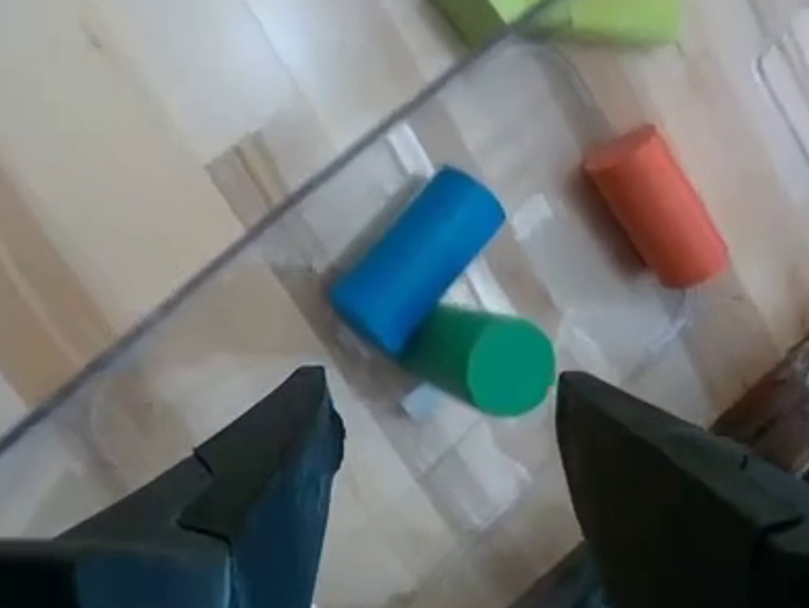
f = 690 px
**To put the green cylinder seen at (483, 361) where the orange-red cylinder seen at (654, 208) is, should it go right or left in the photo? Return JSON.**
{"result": "right"}

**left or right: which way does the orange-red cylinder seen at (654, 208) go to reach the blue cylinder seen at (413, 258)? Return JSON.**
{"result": "left"}

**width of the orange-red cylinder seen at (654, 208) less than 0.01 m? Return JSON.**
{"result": false}

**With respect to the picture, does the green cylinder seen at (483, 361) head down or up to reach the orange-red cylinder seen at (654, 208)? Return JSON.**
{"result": "up"}

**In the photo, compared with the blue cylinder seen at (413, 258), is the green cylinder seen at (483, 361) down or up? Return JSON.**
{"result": "down"}

